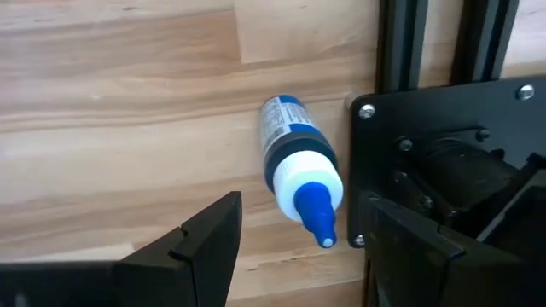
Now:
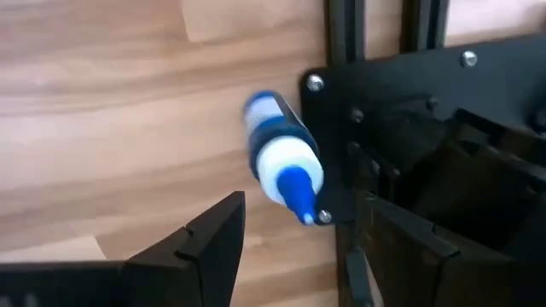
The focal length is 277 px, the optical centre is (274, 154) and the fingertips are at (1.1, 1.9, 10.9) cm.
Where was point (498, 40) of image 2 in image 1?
out of view
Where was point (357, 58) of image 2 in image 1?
[410, 86]
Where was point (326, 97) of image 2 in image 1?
[375, 125]
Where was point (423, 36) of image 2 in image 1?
[480, 66]
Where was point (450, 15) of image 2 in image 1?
[509, 47]
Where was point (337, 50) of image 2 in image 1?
[390, 77]
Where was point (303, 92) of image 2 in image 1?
[354, 120]
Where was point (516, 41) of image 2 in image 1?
out of view
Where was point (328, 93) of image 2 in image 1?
[377, 120]
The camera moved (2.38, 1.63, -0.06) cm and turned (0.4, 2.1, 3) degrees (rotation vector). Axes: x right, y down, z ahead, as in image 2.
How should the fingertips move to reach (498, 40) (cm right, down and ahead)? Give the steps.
Match in image 1: out of view, so can't triangulate
Depth by eye ≈ 18.0 cm
Right of the camera ≈ 14.8 cm
Down from the camera ≈ -7.5 cm
Offset = (right, down, depth) - fingertips = (14.8, -7.5, 18.0) - (1.1, 1.9, 10.9) = (13.7, -9.4, 7.1) cm
Between the fingers? no
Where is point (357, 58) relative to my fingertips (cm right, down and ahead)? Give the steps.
Match in image 1: (410, 86)
Lens distortion: small
Without the rotation = (410, 86) rotated by (-0.4, -2.1, -3) degrees = (394, 83)
Disparity in x = 394 - 357 = 37 px
Pixels from centre = 394 - 274 = 120 px
Depth = (focal length * move right - pixels from centre * move ahead) / disparity = (277 * 2.38 - 120 * (-0.06)) / 37 = (659.26 - (-7.2)) / 37 = 666.46 / 37 = 18.0 cm
Right of the camera = (x - centre x) * depth / focal length = (357 - 274) * 18.0 / 277 = 5.4 cm
Down from the camera = (y - centre y) * depth / focal length = (58 - 154) * 18.0 / 277 = -6.2 cm
Offset = (right, down, depth) - fingertips = (5.4, -6.2, 18.0) - (1.1, 1.9, 10.9) = (4.3, -8.1, 7.1) cm
Between the fingers? no
